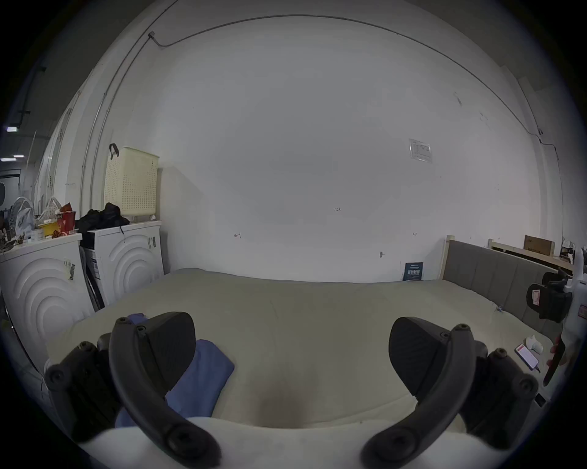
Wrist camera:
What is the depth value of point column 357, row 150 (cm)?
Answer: ~101.3 cm
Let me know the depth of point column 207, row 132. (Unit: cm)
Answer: ~102.6 cm
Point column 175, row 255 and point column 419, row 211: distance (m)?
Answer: ~1.874 m
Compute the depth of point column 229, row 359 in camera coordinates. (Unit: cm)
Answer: ~39.7 cm
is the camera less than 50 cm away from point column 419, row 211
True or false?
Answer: false
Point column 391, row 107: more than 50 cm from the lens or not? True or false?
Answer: true
